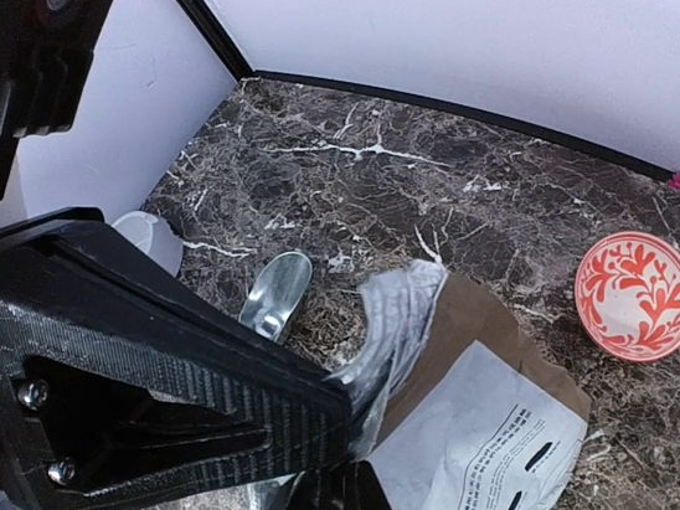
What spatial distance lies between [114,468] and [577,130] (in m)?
0.537

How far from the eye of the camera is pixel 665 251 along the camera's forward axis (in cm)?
29.6

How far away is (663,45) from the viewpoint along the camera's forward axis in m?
0.284

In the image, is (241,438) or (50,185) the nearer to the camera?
(241,438)

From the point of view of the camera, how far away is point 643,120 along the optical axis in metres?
0.369

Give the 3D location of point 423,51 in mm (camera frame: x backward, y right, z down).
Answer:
(-492, 106, -258)

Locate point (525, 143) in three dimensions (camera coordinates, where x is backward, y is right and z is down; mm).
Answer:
(-458, 219, -132)

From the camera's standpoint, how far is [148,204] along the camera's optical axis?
2.190 ft

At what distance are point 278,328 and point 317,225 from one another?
139 millimetres

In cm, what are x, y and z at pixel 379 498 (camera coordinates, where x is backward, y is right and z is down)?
(-7.3, 0.8, 4.7)

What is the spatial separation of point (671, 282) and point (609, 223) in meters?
0.101

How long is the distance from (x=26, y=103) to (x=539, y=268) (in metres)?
0.418

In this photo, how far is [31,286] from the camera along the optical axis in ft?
0.214

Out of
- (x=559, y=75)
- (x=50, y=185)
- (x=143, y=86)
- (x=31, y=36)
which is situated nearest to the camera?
(x=31, y=36)

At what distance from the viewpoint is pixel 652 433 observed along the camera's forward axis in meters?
0.280

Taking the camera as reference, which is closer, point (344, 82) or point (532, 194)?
point (532, 194)

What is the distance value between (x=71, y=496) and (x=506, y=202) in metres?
0.450

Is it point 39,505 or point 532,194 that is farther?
point 532,194

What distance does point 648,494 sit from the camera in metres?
0.258

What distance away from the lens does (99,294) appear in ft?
0.239

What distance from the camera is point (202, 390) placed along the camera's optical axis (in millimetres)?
72

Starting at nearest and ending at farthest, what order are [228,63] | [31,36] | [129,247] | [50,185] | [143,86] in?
1. [31,36]
2. [129,247]
3. [50,185]
4. [143,86]
5. [228,63]

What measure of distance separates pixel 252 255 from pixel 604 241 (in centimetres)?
39.9
